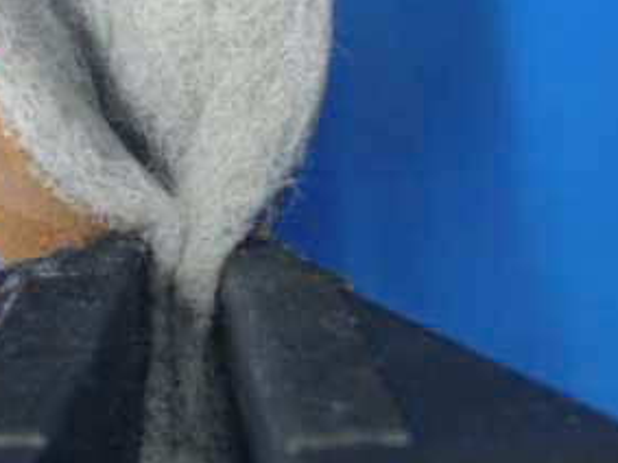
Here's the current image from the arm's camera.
> What's the distance from my viewpoint to the spot at pixel (x=232, y=88)? Round it.
About 0.15 m from the camera.
> depth from camera for the spot at pixel (x=411, y=90)
Round it.
I'd estimate 0.18 m.
> The spot at pixel (x=520, y=250) is it farther from camera than the spot at pixel (x=265, y=319)? Reply YES or NO.
YES
> Which one is farther, camera-wise: the spot at pixel (x=167, y=33) or the spot at pixel (x=402, y=42)?
The spot at pixel (x=402, y=42).
> Tell me the distance from the camera to the spot at pixel (x=387, y=16). Round it.
Roughly 0.18 m from the viewpoint.
